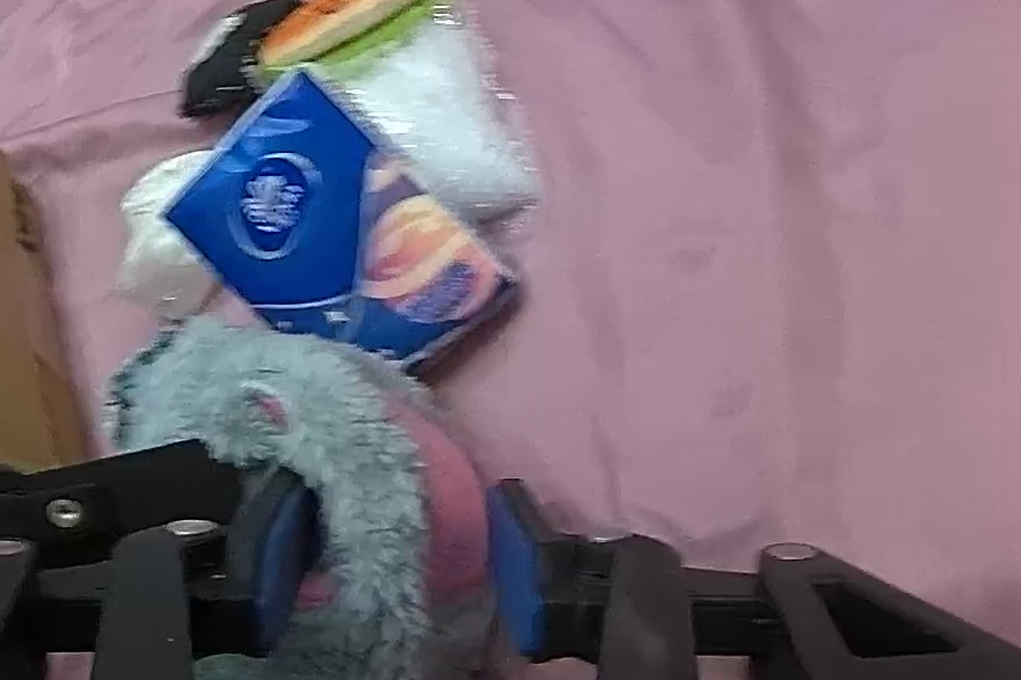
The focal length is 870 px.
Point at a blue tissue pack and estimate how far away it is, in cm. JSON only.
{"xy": [303, 210], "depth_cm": 19.4}
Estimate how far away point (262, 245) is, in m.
0.20
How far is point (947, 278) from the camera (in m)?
0.15
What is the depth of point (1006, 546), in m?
0.12
